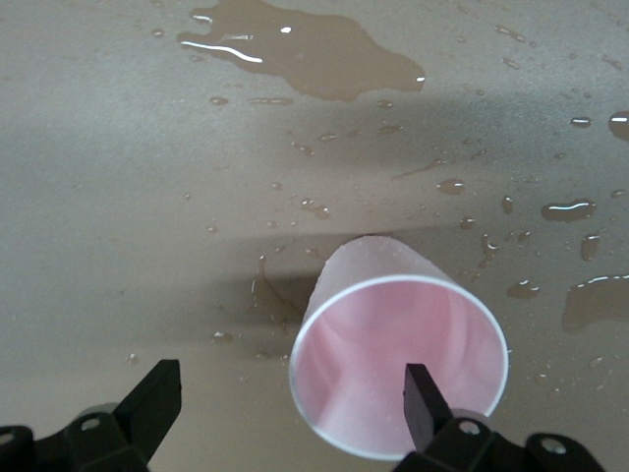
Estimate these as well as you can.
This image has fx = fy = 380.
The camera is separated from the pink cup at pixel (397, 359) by 0.193m.
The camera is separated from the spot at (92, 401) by 0.241m.
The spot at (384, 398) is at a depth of 0.172m.
